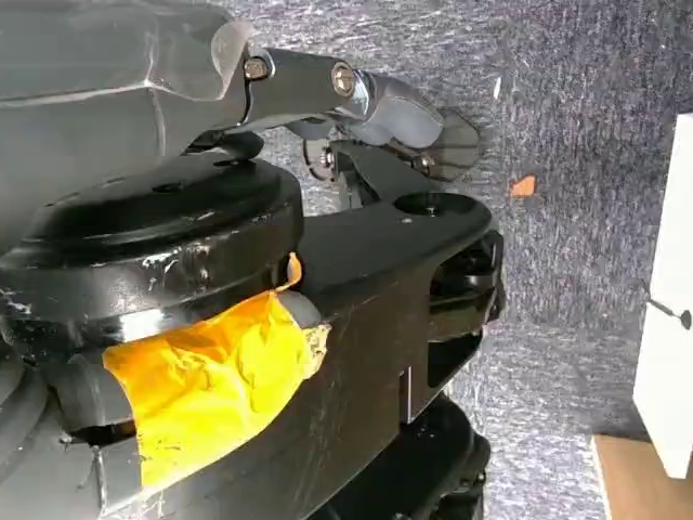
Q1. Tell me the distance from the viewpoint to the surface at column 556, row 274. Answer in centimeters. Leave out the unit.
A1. 63.6

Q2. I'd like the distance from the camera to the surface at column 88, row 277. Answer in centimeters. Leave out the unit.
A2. 10.8

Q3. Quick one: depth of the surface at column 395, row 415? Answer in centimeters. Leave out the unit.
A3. 20.9

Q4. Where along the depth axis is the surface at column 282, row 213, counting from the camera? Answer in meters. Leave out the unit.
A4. 0.139

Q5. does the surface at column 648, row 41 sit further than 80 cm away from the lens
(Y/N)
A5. N.

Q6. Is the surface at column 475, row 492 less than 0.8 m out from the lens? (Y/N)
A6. Y.

